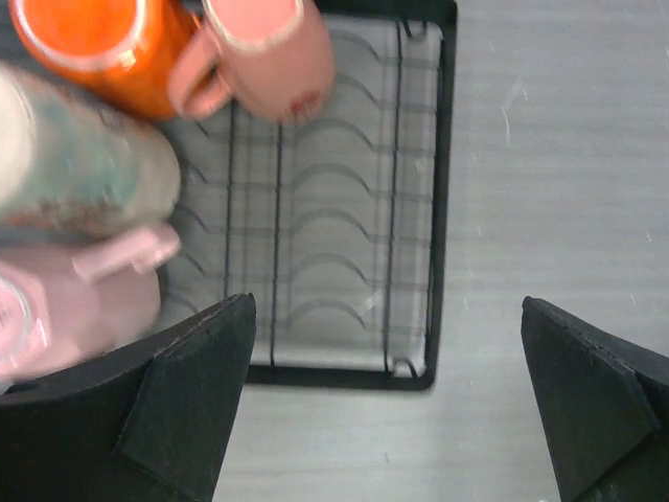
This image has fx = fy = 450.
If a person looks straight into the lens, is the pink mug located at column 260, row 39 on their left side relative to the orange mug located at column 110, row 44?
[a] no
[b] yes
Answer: b
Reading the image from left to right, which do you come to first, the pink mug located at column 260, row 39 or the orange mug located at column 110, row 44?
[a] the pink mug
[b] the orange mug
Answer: b
